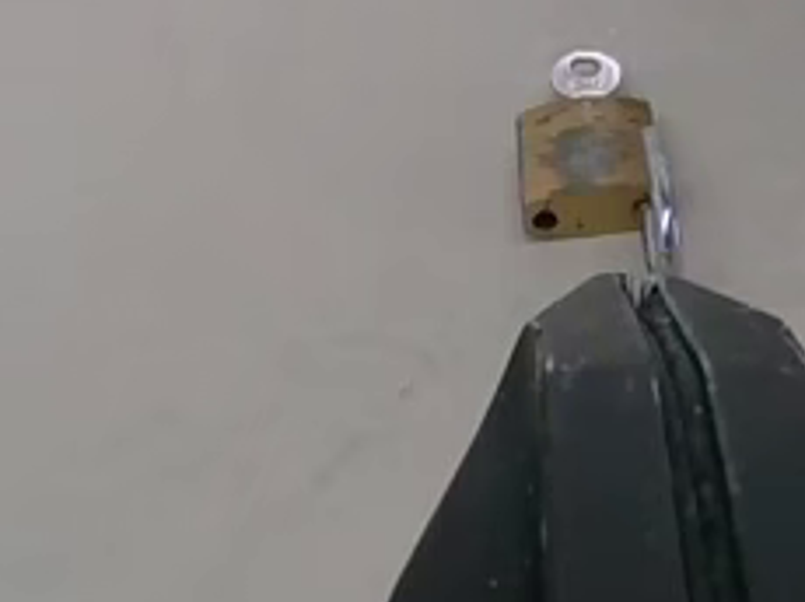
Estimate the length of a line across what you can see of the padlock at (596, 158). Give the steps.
Real size ~ 2.2 cm
Opposite edges: (519, 169), (658, 151)
Apparent size = sqrt((658 - 519)**2 + (169 - 151)**2) = 140 px
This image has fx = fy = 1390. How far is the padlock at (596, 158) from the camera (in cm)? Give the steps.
Depth = focal length * real size / apparent size = 1390 * 2.2 / 140 = 21.8 cm
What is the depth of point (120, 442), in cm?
19.6
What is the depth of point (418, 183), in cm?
22.6
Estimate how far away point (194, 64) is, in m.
0.26
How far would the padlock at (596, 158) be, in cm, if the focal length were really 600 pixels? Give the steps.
Depth = focal length * real size / apparent size = 600 * 2.2 / 140 = 9.4 cm
